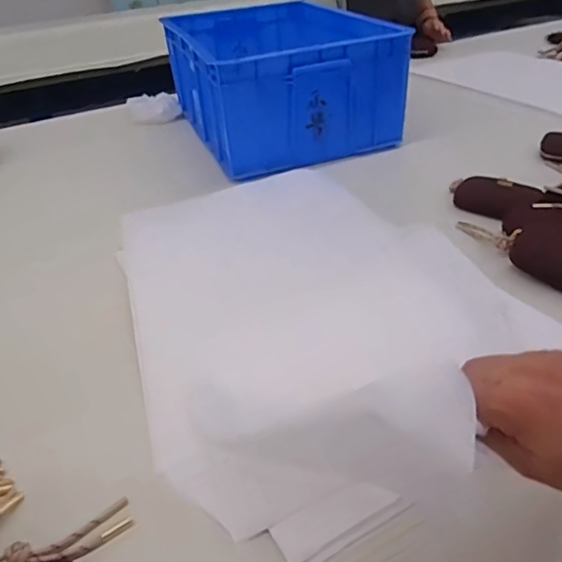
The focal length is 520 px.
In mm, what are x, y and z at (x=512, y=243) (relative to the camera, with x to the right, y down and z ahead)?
(297, -49, 663)

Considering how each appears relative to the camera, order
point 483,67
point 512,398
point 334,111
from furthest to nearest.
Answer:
point 483,67
point 334,111
point 512,398

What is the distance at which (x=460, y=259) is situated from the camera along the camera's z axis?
616 millimetres

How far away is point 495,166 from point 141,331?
2.346 ft

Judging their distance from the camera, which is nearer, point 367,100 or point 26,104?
point 367,100

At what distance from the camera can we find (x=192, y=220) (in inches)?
31.97

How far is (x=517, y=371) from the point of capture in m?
0.301

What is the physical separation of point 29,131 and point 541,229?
3.458 ft

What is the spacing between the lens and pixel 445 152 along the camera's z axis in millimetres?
1004

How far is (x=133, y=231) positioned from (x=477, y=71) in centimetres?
131.5

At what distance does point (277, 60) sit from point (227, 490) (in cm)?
65.1

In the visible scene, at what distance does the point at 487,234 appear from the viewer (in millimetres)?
701

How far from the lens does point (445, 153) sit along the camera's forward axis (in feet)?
3.284

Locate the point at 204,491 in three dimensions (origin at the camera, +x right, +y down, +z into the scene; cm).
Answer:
(-6.1, 16.8, 42.0)

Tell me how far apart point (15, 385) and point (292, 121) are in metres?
0.590

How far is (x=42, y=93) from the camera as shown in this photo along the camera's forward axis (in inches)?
99.51

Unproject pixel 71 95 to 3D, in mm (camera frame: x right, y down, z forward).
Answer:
(-1069, -950, 2614)

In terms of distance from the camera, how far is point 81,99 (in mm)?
2626

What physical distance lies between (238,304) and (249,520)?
0.259 m

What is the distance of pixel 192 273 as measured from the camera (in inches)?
26.68

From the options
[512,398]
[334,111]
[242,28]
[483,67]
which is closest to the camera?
[512,398]

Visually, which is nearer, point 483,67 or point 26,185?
point 26,185

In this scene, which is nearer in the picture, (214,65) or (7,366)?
(7,366)
